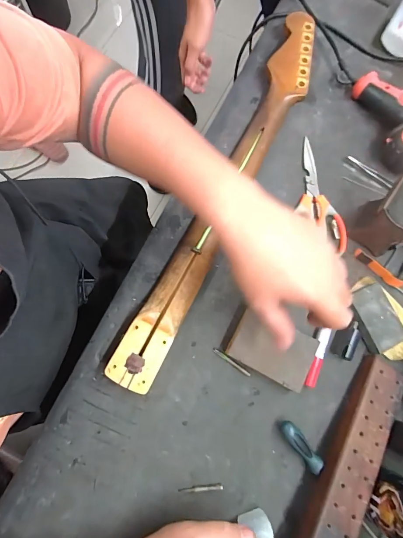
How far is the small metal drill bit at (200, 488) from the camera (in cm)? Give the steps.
Edges: (178, 491), (223, 486)
Physical size ≈ 5.3 cm
Size in pixels = √((223 − 178)² + (491 − 486)²) = 45 px
Focal length ≈ 300 px
Depth = focal length × physical size / size in pixels = 300 × 5.3 / 45 = 35.3 cm
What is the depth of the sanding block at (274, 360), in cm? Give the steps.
Edges: (234, 331), (310, 366)
Physical size ≈ 10.7 cm
Size in pixels = √((310 − 234)² + (366 − 331)²) = 84 px
Depth = focal length × physical size / size in pixels = 300 × 10.7 / 84 = 38.2 cm
